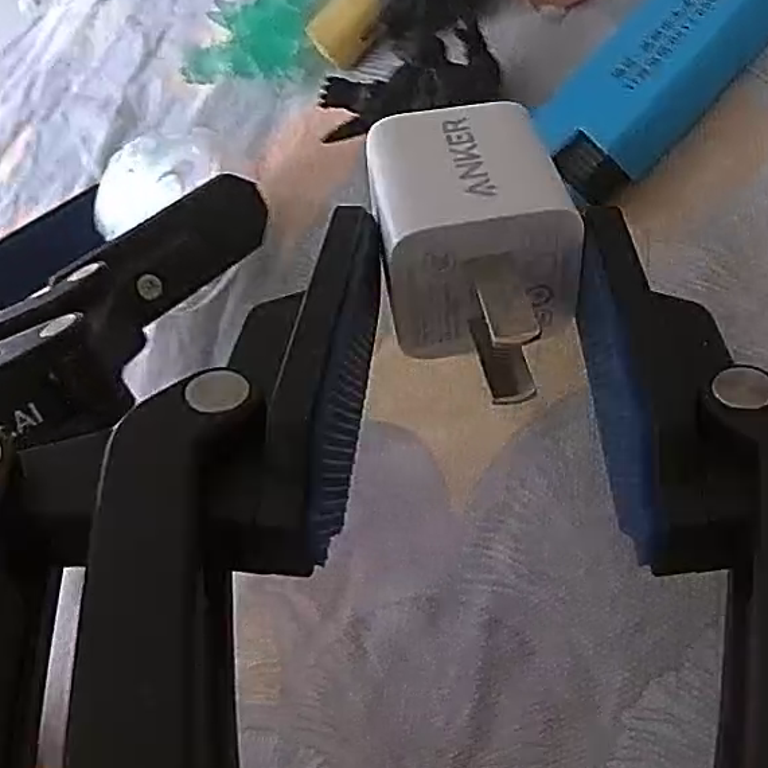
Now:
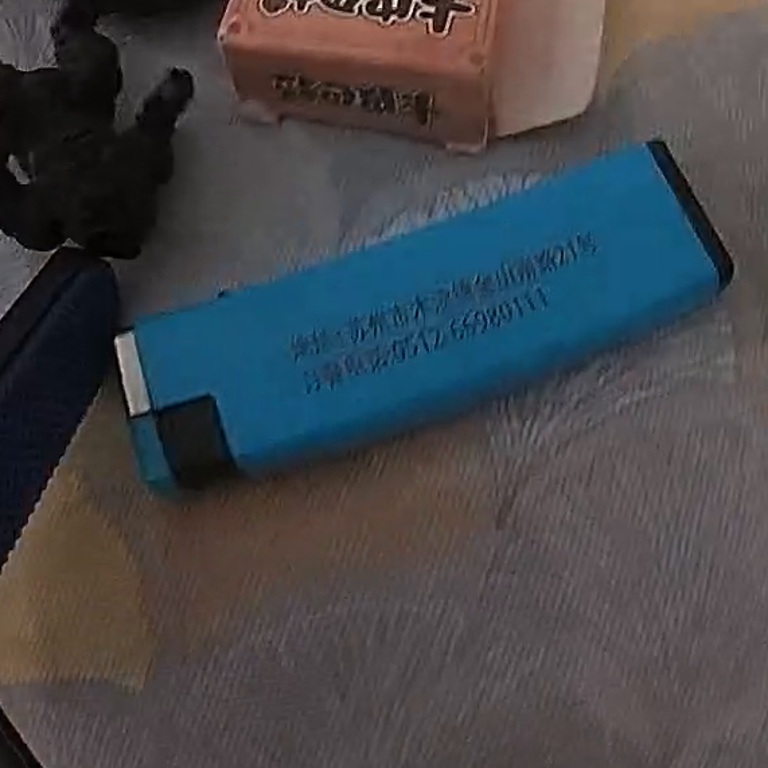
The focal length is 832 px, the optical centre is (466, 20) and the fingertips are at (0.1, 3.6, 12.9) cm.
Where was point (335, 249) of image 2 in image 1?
[617, 27]
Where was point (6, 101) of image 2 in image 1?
[385, 97]
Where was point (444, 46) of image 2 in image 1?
out of view
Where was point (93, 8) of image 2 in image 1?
[422, 26]
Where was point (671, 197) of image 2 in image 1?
out of view
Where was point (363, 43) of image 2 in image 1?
out of view
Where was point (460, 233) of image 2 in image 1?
out of view
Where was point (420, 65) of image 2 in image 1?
out of view
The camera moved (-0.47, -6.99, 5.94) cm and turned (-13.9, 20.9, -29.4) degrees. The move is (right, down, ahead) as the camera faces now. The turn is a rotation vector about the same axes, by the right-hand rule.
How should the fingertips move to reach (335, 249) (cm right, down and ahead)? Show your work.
Match in image 1: (617, 27)
Lens distortion: small
With the camera's turn undone = (617, 27) rotated by (13.9, -20.9, 29.4) degrees = (351, -174)
Shift in y = -174 − 249 = -423 px
Pixels from centre = -174 − 20 = -194 px
Depth = (focal length × move down − pixels from centre × move ahead) ÷ shift = (832 × (-6.99) − (-194) × 5.94) ÷ (-423) = (-5815.68 − (-1152.36)) ÷ (-423) = -4663.32 ÷ (-423) = 11.0 cm
Right of the camera = (x − centre x) × depth ÷ focal length = (335 − 466) × 11.0 ÷ 832 = -1.7 cm
Down from the camera = (y − centre y) × depth ÷ focal length = (249 − 20) × 11.0 ÷ 832 = 3.0 cm
From the fingertips = (right, down, depth) − fingertips = (-1.7, 3.0, 11.0) − (0.1, 3.6, 12.9) = (-1.8, -0.6, -1.9) cm
If I closed now, would that point be between the fingertips? yes
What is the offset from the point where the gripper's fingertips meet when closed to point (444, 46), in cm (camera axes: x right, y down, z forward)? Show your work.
Match in image 1: out of view, so can't triangulate
Depth by eye ≈ 11.5 cm
Right of the camera = (x − centre x) × depth ÷ focal length = (444 − 466) × 11.5 ÷ 832 = -0.3 cm
Down from the camera = (y − centre y) × depth ÷ focal length = (46 − 20) × 11.5 ÷ 832 = 0.4 cm
From the fingertips = (right, down, depth) − fingertips = (-0.3, 0.4, 11.5) − (0.1, 3.6, 12.9) = (-0.4, -3.2, -1.4) cm
If I closed now, would that point be between the fingertips? no
